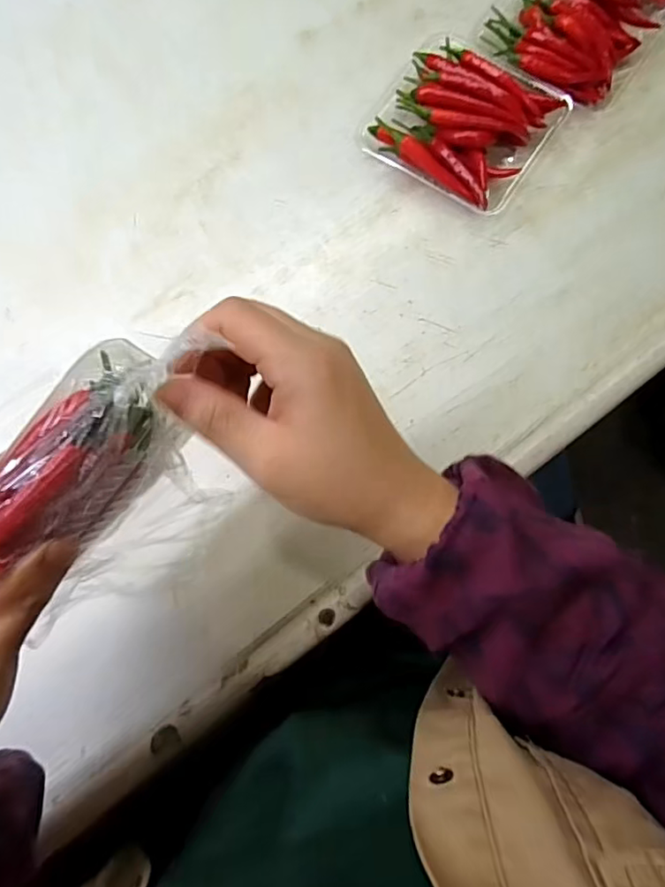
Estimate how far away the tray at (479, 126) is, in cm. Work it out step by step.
Edge pixels: (394, 87), (533, 160)
Actual size ≈ 11.8 cm
Apparent size = √((533 − 394)² + (160 − 87)²) = 157 px
Focal length ≈ 580 px
Distance = focal length × actual size / apparent size = 580 × 11.8 / 157 = 43.6 cm
